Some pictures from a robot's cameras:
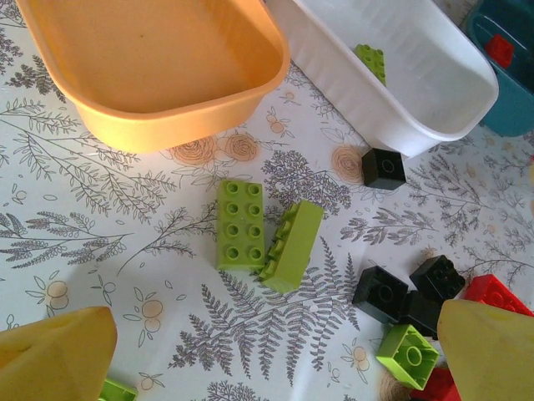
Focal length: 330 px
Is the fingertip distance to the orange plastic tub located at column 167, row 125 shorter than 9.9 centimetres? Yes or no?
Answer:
No
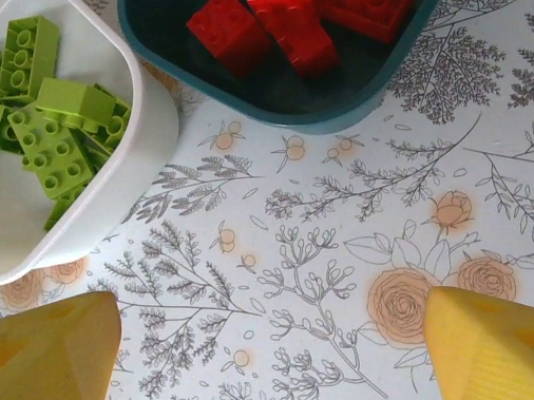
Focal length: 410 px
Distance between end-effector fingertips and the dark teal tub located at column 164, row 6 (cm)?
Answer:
21.6 centimetres
